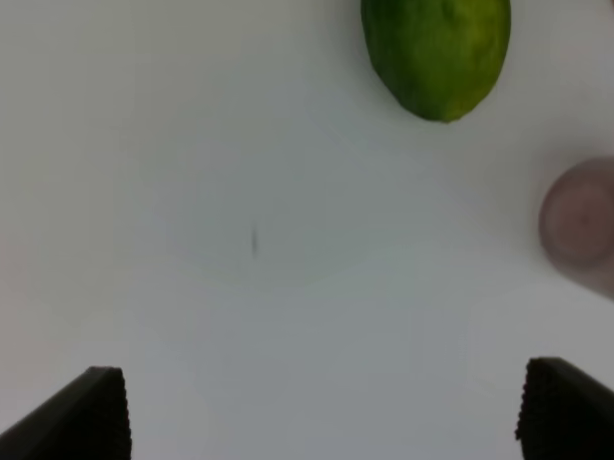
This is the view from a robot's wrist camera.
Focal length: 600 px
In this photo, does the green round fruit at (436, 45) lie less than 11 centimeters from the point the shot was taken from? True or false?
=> False.
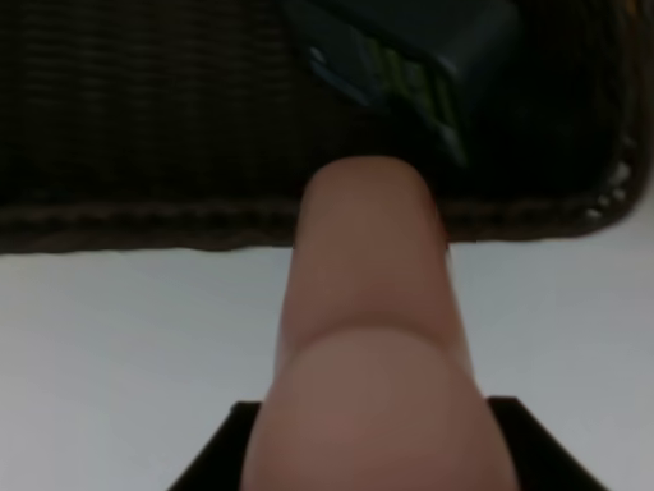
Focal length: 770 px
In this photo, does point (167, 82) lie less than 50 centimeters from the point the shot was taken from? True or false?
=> True.
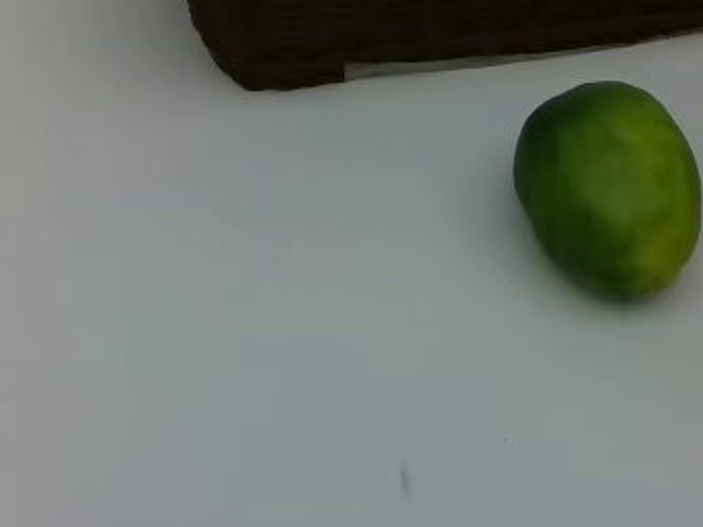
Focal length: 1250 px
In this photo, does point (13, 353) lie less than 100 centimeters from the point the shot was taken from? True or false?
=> True.
